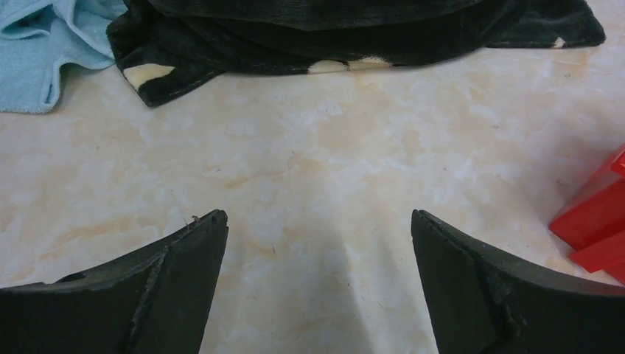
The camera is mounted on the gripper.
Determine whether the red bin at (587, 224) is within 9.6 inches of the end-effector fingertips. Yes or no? yes
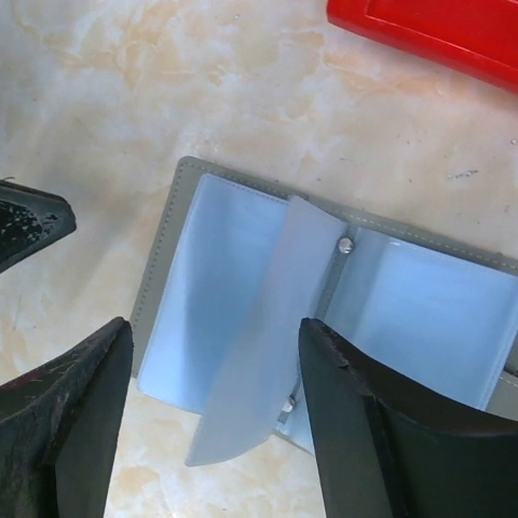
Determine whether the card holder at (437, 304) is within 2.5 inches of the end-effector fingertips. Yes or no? no
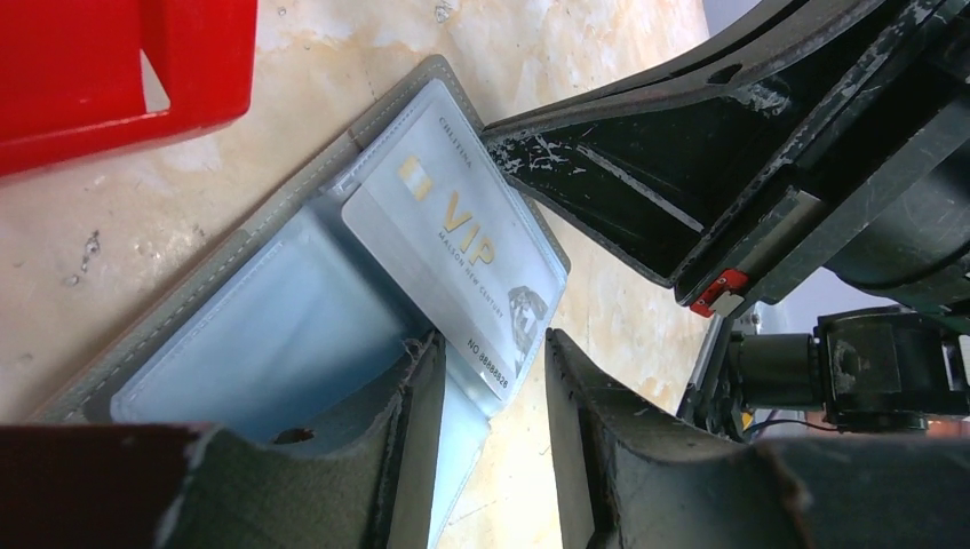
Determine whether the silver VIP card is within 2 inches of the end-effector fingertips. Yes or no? yes
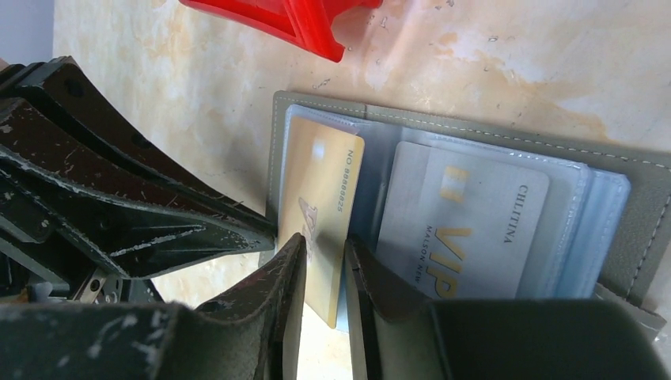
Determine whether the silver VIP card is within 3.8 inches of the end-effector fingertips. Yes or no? yes
